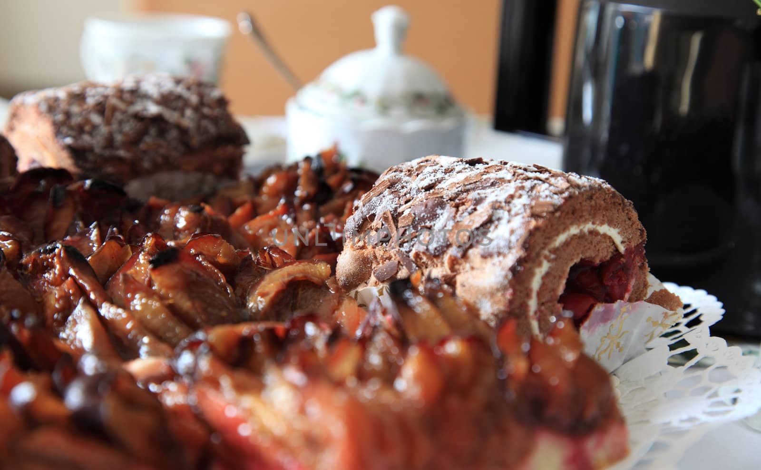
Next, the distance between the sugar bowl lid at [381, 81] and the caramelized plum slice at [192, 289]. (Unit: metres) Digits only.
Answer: 0.307
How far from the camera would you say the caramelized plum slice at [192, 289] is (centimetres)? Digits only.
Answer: 39.9
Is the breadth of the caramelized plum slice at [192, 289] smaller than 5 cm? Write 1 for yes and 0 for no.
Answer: 1
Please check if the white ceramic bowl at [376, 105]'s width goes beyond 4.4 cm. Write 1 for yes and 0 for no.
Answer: 1
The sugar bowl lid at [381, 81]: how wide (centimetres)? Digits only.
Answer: 8.8
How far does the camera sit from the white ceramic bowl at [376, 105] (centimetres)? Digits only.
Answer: 67.0
